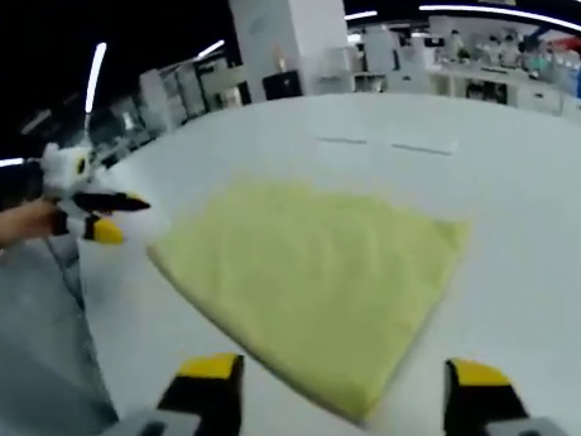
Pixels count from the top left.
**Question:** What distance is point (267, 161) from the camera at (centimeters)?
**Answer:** about 54.7 cm

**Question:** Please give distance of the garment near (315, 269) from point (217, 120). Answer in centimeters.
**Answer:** about 129.5 cm

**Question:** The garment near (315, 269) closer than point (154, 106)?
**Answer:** yes

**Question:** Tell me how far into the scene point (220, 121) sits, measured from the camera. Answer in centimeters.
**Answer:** about 125.8 cm

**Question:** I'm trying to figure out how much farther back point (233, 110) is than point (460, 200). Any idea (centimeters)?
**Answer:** about 124.5 cm

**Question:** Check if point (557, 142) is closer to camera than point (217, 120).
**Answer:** yes

